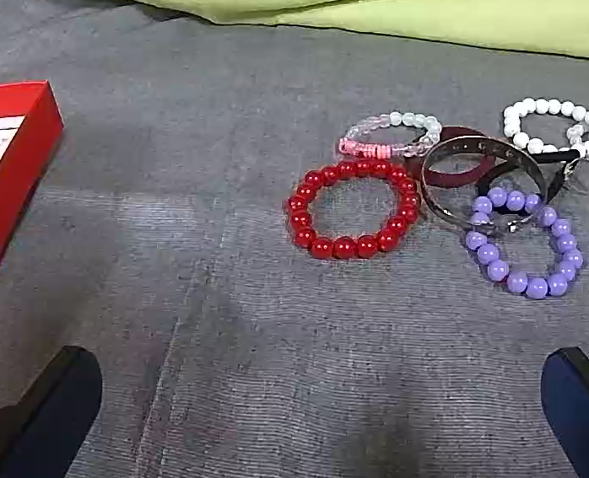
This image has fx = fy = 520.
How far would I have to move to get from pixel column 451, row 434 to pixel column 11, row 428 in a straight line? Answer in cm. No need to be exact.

Approximately 14 cm

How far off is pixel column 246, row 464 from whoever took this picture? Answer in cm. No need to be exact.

Approximately 16 cm

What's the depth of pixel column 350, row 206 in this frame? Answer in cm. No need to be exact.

Approximately 24 cm

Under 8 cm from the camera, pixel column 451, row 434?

No

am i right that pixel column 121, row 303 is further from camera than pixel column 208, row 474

Yes

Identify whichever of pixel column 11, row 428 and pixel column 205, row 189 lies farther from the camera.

Pixel column 205, row 189

